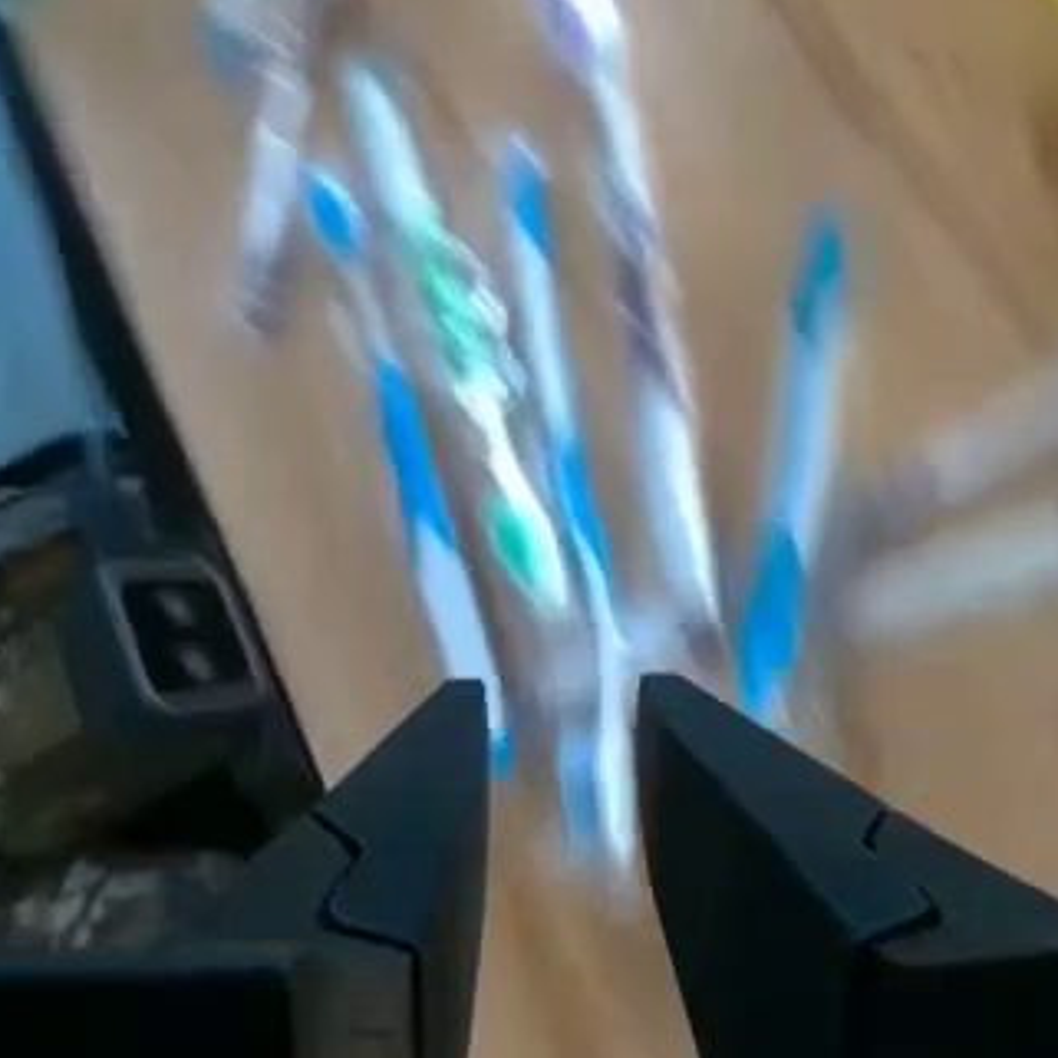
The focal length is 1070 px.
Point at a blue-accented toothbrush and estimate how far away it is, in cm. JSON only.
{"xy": [449, 608], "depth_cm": 28.0}
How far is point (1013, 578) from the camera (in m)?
0.230
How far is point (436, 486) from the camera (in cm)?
29.2
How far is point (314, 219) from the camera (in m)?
0.324
